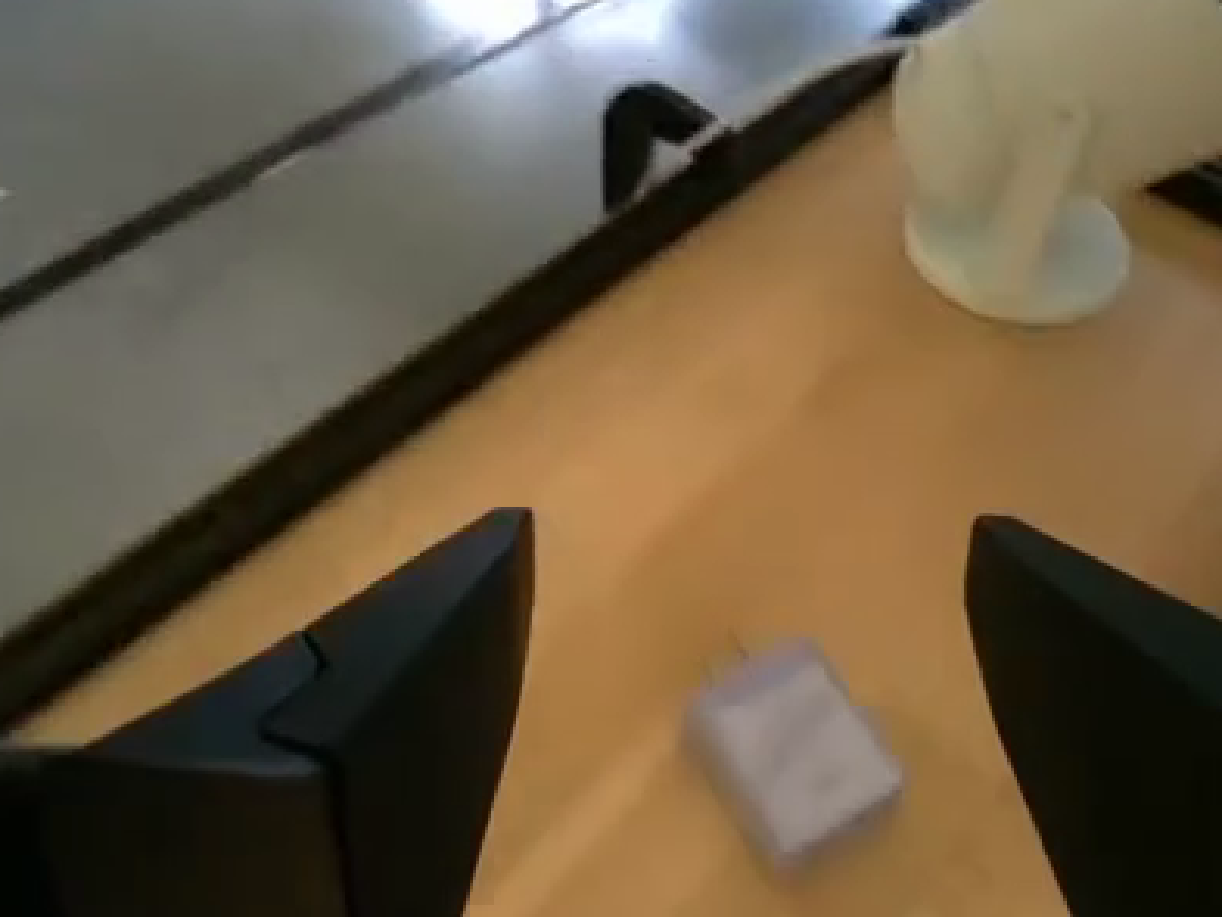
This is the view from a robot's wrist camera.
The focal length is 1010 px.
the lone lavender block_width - 46 mm
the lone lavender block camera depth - 295 mm
